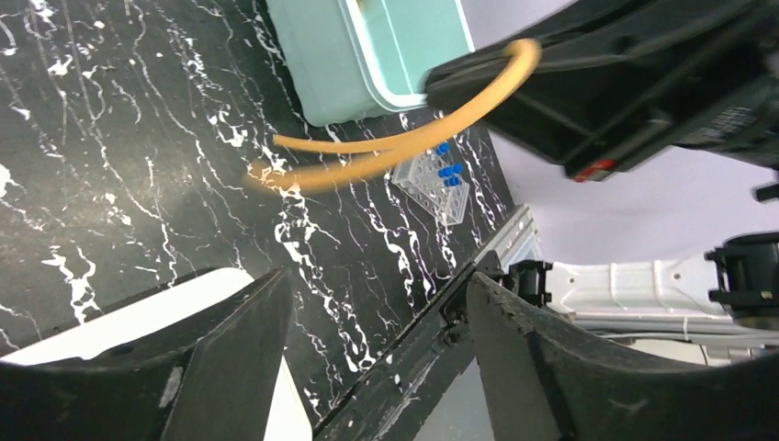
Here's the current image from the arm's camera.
the amber rubber tubing @ <434, 135> is the destination; in depth from the camera, the teal bin @ <364, 48> goes closer
The correct sideways move for the gripper to line up with the amber rubber tubing @ <434, 135> is to the right.
The gripper is, relative to the teal bin @ <364, 48> in this image, on the right.
Looking at the image, the amber rubber tubing @ <434, 135> is positioned relative to the teal bin @ <364, 48> in this vertical direction: down.
